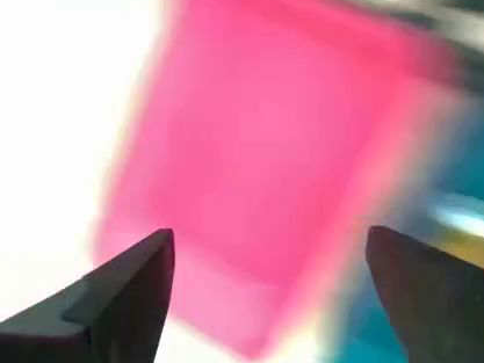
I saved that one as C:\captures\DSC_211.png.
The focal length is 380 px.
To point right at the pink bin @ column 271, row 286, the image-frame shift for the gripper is down.
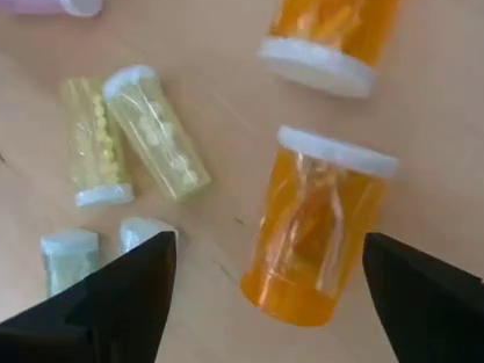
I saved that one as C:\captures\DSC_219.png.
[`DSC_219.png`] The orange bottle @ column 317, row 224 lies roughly 1.0 in from the fingertips.
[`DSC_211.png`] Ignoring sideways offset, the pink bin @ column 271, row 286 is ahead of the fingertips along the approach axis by 4.9 in.
